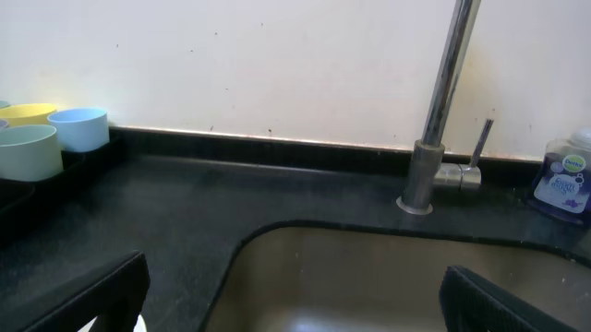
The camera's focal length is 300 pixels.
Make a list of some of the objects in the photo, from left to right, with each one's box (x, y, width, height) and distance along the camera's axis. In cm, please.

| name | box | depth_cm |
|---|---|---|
| light green cup | [0, 125, 63, 57] | 36.6 |
| yellow cup | [0, 103, 56, 24] | 48.5 |
| black tray | [0, 136, 126, 110] | 32.9 |
| blue cup | [47, 108, 62, 44] | 43.8 |
| sink basin | [205, 228, 386, 104] | 37.0 |
| metal faucet | [396, 0, 97, 215] | 38.1 |
| purple soap bottle | [527, 128, 64, 99] | 40.5 |

